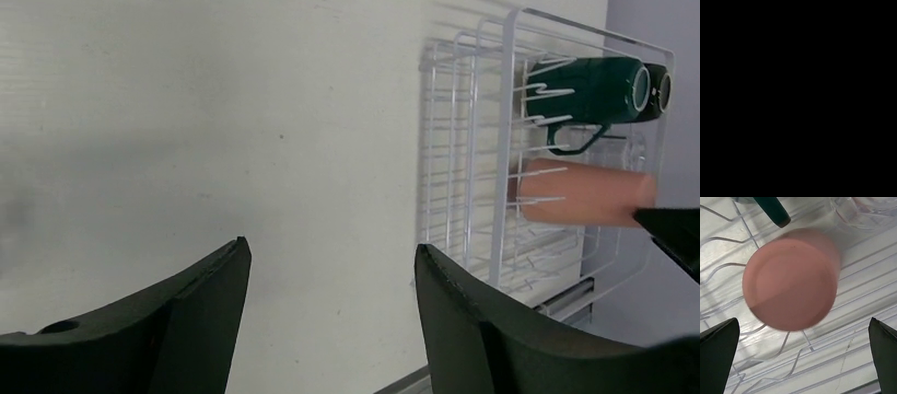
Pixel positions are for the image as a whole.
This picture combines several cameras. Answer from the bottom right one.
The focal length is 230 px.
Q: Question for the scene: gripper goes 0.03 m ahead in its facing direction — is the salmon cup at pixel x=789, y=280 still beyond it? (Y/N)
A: N.
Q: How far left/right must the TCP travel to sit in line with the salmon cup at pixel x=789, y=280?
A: 0.008 m to the left.
